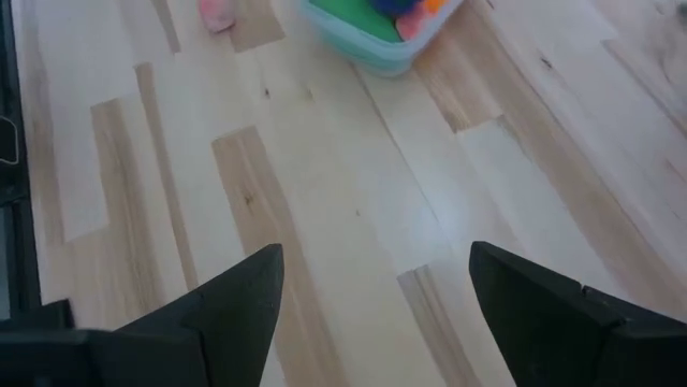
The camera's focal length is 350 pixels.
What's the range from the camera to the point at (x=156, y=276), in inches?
9.5
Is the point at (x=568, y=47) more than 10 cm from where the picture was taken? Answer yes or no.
yes
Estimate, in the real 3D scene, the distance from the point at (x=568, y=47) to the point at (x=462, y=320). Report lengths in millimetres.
246
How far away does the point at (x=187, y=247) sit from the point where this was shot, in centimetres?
24.7
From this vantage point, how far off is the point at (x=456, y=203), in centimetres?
25.0
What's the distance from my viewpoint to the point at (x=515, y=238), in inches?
9.5
